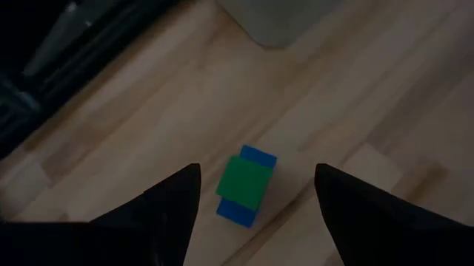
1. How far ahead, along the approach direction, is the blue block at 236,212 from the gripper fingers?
2.5 in.
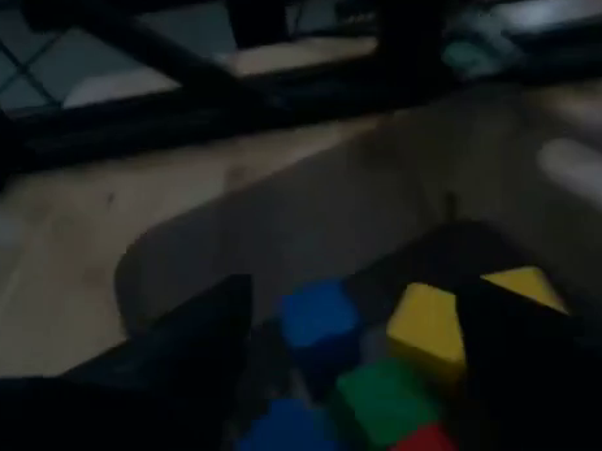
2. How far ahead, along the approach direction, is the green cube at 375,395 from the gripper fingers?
0.8 in.
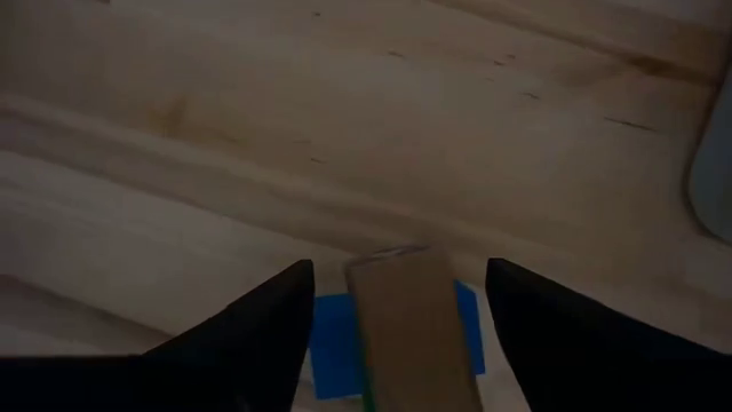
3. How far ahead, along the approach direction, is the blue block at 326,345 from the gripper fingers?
0.3 in.
